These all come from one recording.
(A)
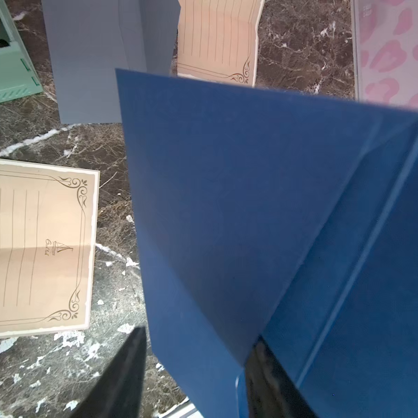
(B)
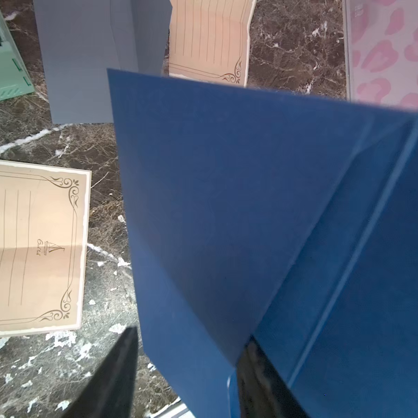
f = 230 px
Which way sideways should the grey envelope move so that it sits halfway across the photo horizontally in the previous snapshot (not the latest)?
right
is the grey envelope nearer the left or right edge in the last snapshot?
left
